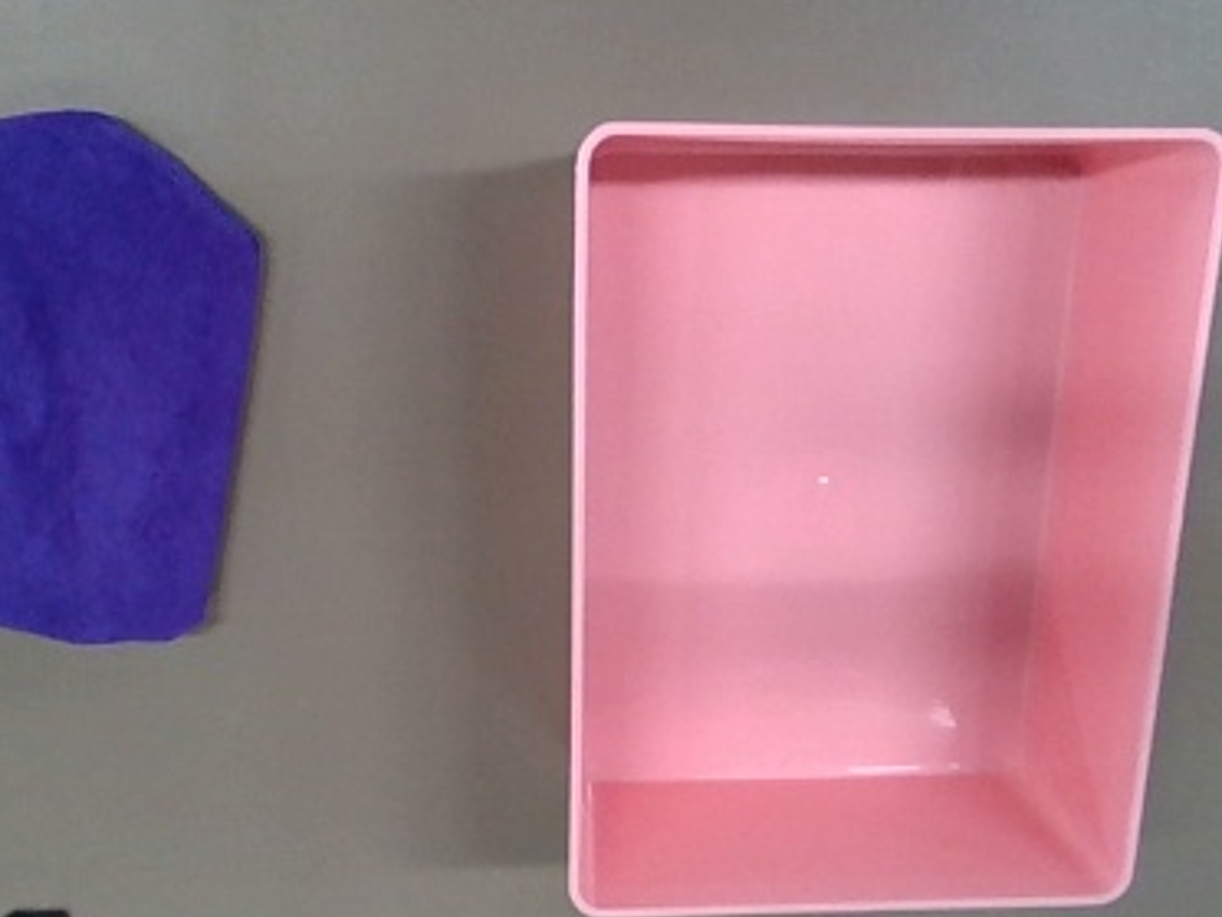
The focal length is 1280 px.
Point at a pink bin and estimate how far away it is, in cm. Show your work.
Location: (891, 363)
Edge pixels: (577, 519), (1178, 526)
Size in the image = sqrt((1178 - 577)^2 + (526 - 519)^2) = 601 px
Physical size: about 25.3 cm
Depth = focal length * physical size / size in the image = 1280 * 25.3 / 601 = 53.9 cm
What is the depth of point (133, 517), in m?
0.576
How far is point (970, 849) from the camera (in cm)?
56.8
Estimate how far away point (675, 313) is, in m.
0.567
